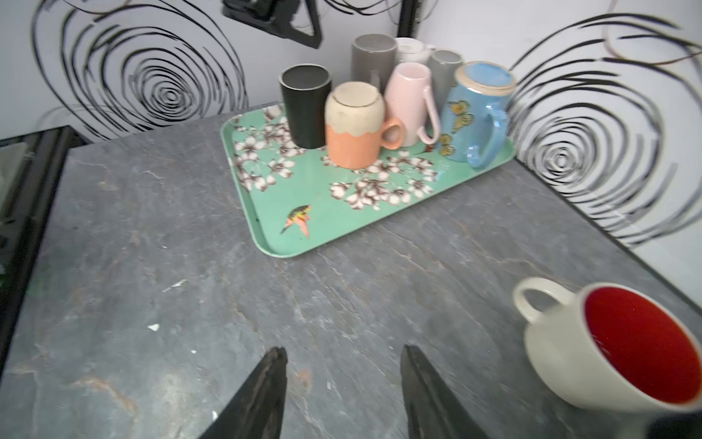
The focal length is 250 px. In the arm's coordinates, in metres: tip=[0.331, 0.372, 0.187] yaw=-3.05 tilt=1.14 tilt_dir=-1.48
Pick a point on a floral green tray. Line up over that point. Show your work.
Floral green tray: at (308, 200)
Going straight down, the gripper lands at: (340, 398)
Offset right in the image ≈ -0.047 m
Offset up in the image ≈ 0.225 m
Image right, in the arm's axes = (cos(yaw), sin(yaw)) = (cos(-3.05), sin(-3.05)) = (-0.996, -0.091)
Image up, in the arm's axes = (-sin(yaw), cos(yaw)) = (0.091, -0.996)
Move = offset right × image right + offset up × image up = -0.047 × (-0.996, -0.091) + 0.225 × (0.091, -0.996) = (0.067, -0.220) m
New position = tip + move = (0.331, 0.372) + (0.067, -0.220) = (0.398, 0.152) m
Length of the move = √(0.067² + (-0.220)²) = 0.230 m
Lined up before moving (within 0.02 m)? 0.230 ≥ 0.02, so no
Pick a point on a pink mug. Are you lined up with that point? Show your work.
Pink mug: at (408, 90)
Going straight down, the gripper lands at: (340, 398)
Offset right in the image ≈ 0.102 m
Offset up in the image ≈ 0.346 m
Image right, in the arm's axes = (cos(yaw), sin(yaw)) = (cos(-3.05), sin(-3.05)) = (-0.996, -0.091)
Image up, in the arm's axes = (-sin(yaw), cos(yaw)) = (0.091, -0.996)
Move = offset right × image right + offset up × image up = 0.102 × (-0.996, -0.091) + 0.346 × (0.091, -0.996) = (-0.070, -0.354) m
New position = tip + move = (0.331, 0.372) + (-0.070, -0.354) = (0.261, 0.018) m
Length of the move = √((-0.070)² + (-0.354)²) = 0.361 m
Lined up (within 0.02 m)? 0.361 ≥ 0.02, so no
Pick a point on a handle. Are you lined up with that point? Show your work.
Handle: at (539, 284)
Going straight down, the gripper lands at: (340, 398)
Offset right in the image ≈ 0.190 m
Offset up in the image ≈ 0.077 m
Image right, in the arm's axes = (cos(yaw), sin(yaw)) = (cos(-3.05), sin(-3.05)) = (-0.996, -0.091)
Image up, in the arm's axes = (-sin(yaw), cos(yaw)) = (0.091, -0.996)
Move = offset right × image right + offset up × image up = 0.190 × (-0.996, -0.091) + 0.077 × (0.091, -0.996) = (-0.182, -0.094) m
New position = tip + move = (0.331, 0.372) + (-0.182, -0.094) = (0.149, 0.278) m
Length of the move = √((-0.182)² + (-0.094)²) = 0.205 m
Lined up (within 0.02 m)? 0.205 ≥ 0.02, so no
